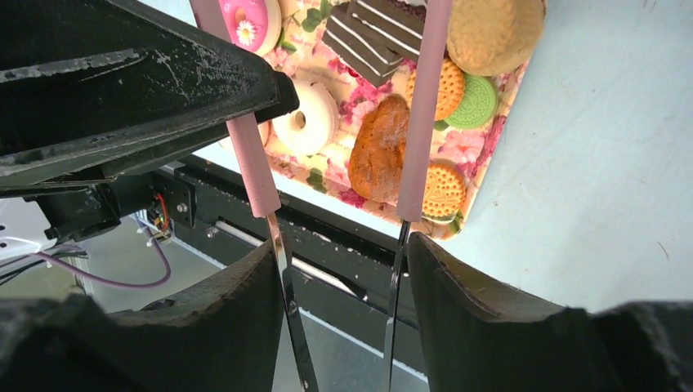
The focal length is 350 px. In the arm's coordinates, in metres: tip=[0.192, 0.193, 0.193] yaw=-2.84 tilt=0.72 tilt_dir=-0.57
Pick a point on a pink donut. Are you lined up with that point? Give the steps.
Pink donut: at (251, 15)
Where the gripper would land if lowered straight down: (455, 150)
Offset right in the picture: about -0.179 m
Offset up in the picture: about 0.112 m
Picture right, in the arm's axes = (cos(yaw), sin(yaw)) = (cos(-2.84), sin(-2.84)) = (-0.955, -0.297)
Picture up, in the arm's axes = (-sin(yaw), cos(yaw)) = (0.297, -0.955)
Move = offset right * picture right + offset up * picture up = -0.179 * (-0.955, -0.297) + 0.112 * (0.297, -0.955) = (0.204, -0.054) m
Target = tip + move = (0.192, 0.193) + (0.204, -0.054) = (0.396, 0.139) m
Distance to move = sqrt(0.204^2 + (-0.054)^2) = 0.211 m
Lined up (within 0.02 m)? 0.211 >= 0.02, so no
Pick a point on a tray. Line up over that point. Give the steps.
Tray: at (301, 57)
Where the gripper would land if lowered straight down: (455, 150)
Offset right in the picture: about -0.150 m
Offset up in the picture: about 0.077 m
Picture right, in the arm's axes = (cos(yaw), sin(yaw)) = (cos(-2.84), sin(-2.84)) = (-0.955, -0.297)
Picture up, in the arm's axes = (-sin(yaw), cos(yaw)) = (0.297, -0.955)
Move = offset right * picture right + offset up * picture up = -0.150 * (-0.955, -0.297) + 0.077 * (0.297, -0.955) = (0.166, -0.029) m
Target = tip + move = (0.192, 0.193) + (0.166, -0.029) = (0.358, 0.164) m
Distance to move = sqrt(0.166^2 + (-0.029)^2) = 0.169 m
Already lined up (within 0.02 m)? 0.169 >= 0.02, so no
